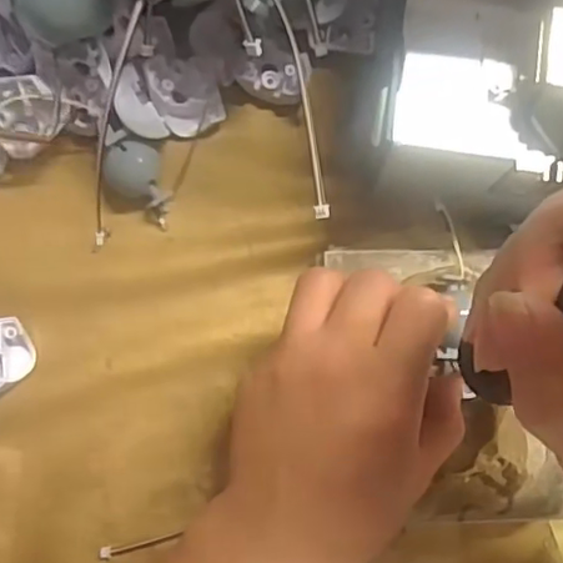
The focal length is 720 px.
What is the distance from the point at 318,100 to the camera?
0.347 metres

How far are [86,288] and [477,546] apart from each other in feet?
0.683

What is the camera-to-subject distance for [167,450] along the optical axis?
31.2 centimetres

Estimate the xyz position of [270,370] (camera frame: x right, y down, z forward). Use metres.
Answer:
(-0.004, 0.032, 0.248)

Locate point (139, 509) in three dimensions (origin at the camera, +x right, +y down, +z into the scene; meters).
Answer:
(-0.062, 0.100, 0.307)

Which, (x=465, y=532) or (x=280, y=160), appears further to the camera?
(x=280, y=160)

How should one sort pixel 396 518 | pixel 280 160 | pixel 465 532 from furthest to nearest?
pixel 280 160 → pixel 465 532 → pixel 396 518

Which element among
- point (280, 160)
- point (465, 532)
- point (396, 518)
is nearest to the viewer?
point (396, 518)

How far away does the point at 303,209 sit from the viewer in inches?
13.36

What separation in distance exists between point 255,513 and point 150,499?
9.6 cm

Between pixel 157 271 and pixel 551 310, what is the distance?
0.205 m

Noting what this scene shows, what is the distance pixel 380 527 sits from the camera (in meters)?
0.237

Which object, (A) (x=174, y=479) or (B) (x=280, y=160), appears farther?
(B) (x=280, y=160)

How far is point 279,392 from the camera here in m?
0.241

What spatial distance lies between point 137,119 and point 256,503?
0.171m

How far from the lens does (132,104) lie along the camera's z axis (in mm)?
317

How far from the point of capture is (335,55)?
34.7cm

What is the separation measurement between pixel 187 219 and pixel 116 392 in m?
0.084

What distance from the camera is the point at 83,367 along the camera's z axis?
31.8 centimetres

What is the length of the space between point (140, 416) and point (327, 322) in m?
0.110

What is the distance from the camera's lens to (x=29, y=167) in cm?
34.1

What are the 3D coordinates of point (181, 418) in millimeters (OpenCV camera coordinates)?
(-44, 62, 315)

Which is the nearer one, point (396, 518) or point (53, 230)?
point (396, 518)
